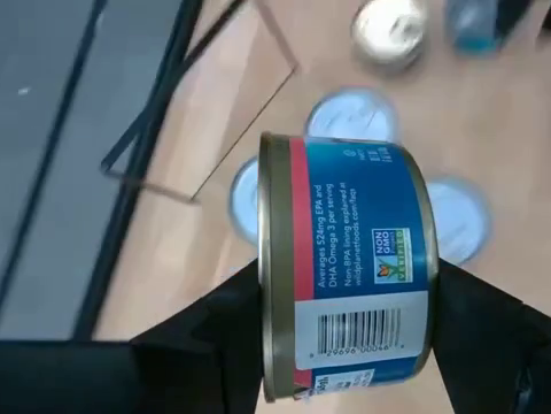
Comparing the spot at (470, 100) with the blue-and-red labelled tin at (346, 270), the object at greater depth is the spot at (470, 100).
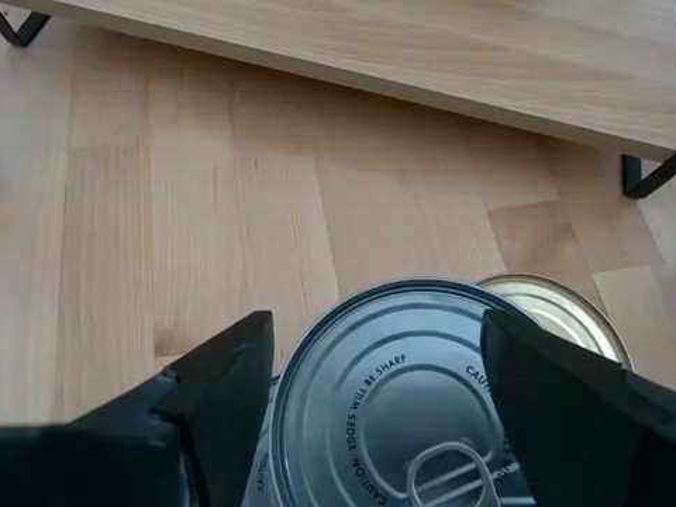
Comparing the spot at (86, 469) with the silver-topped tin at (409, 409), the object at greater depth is the silver-topped tin at (409, 409).
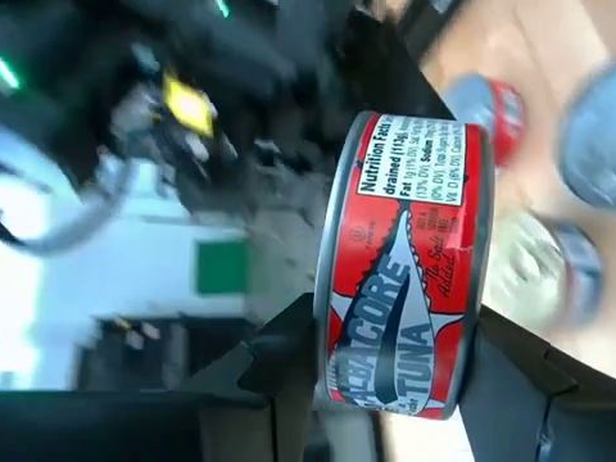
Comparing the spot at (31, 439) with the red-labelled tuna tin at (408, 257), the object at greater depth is the red-labelled tuna tin at (408, 257).
